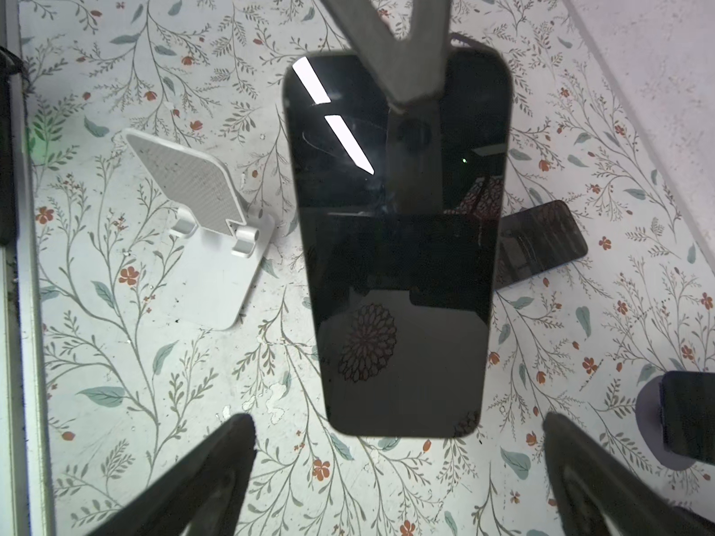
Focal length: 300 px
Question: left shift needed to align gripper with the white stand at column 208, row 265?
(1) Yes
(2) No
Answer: 1

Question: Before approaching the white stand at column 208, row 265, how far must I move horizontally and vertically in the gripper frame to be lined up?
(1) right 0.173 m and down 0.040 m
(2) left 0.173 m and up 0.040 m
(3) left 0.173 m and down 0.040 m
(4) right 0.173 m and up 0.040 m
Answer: 3

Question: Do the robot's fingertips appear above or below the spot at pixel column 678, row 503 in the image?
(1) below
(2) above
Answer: 2

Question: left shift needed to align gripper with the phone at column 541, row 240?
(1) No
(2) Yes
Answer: 1

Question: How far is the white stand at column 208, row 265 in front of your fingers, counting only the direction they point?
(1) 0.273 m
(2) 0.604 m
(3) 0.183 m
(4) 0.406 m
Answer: 3

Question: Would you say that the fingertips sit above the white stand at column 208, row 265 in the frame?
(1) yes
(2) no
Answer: 2

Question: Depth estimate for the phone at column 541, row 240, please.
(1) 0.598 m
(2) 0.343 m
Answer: 2

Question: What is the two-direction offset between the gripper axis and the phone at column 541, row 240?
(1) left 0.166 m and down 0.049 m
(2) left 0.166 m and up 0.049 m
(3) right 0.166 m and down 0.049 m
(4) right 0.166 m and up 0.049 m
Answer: 3

